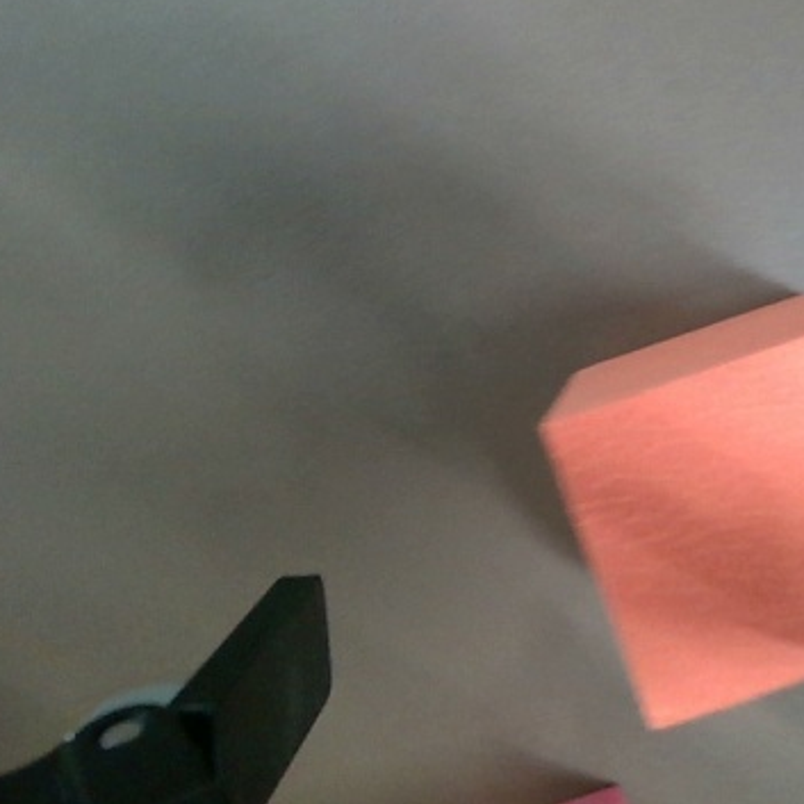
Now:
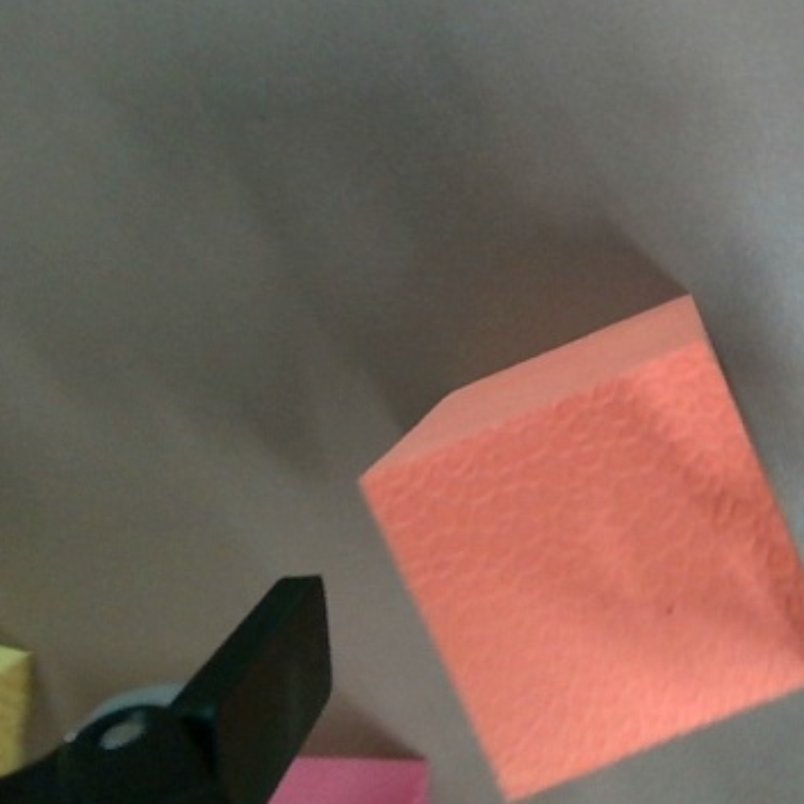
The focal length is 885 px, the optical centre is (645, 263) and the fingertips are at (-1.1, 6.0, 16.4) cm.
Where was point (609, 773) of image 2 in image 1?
[765, 702]
